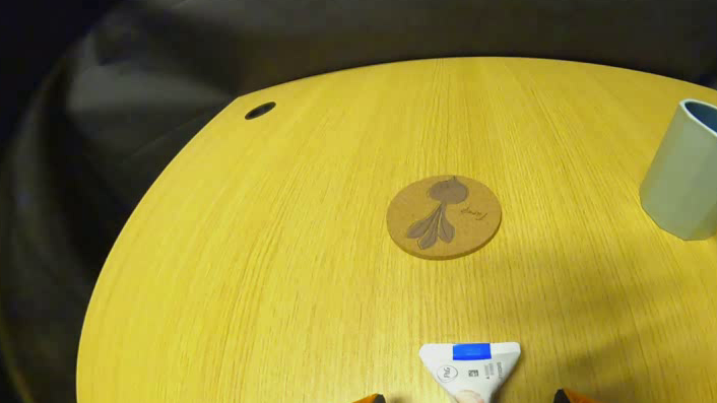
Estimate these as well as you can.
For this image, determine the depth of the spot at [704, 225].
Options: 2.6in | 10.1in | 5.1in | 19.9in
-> 5.1in
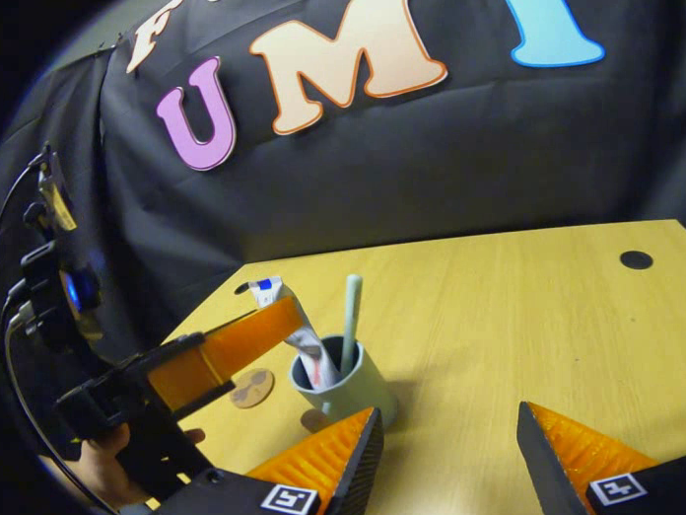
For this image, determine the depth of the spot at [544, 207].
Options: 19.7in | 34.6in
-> 19.7in
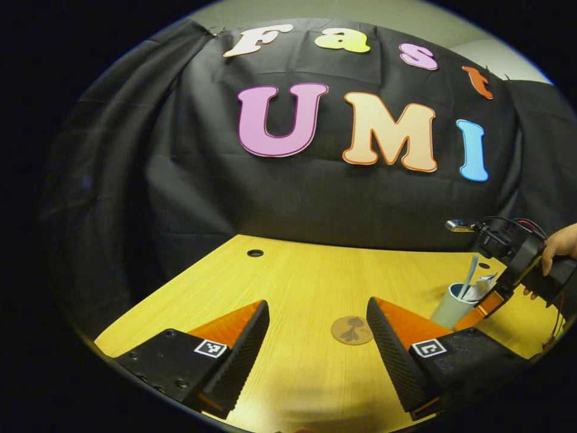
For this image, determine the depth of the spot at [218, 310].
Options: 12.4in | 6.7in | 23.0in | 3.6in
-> 12.4in
